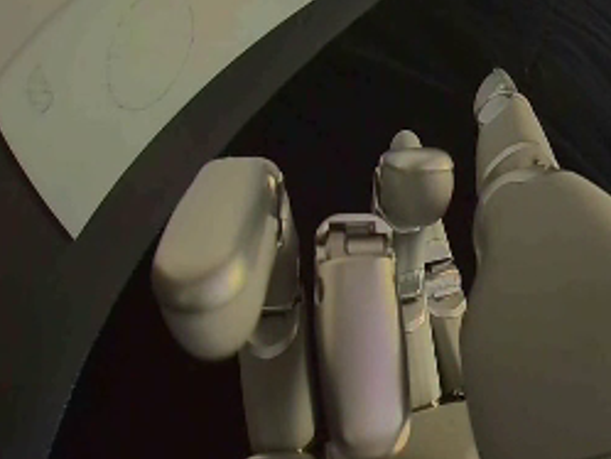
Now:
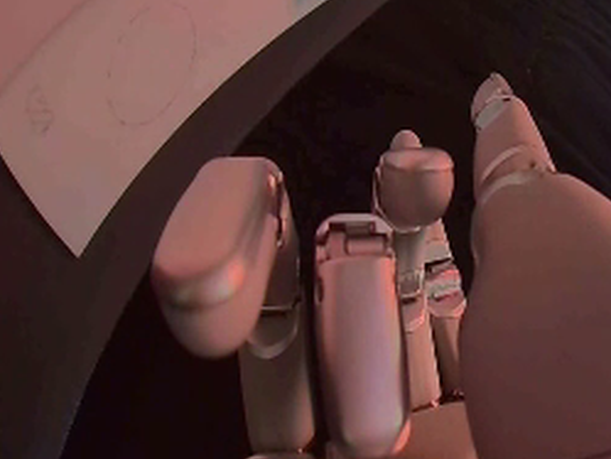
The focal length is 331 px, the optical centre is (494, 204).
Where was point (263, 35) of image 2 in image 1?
[261, 25]
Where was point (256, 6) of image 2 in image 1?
out of view
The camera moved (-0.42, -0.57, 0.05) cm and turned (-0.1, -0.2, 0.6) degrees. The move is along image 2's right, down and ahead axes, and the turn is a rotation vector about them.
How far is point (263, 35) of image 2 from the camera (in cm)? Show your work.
Match in image 1: (261, 25)
Lens distortion: too large to triangulate
Estimated depth ≈ 19.0 cm
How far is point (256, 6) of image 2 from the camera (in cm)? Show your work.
Match in image 1: out of view, so can't triangulate
Estimated depth ≈ 16.9 cm
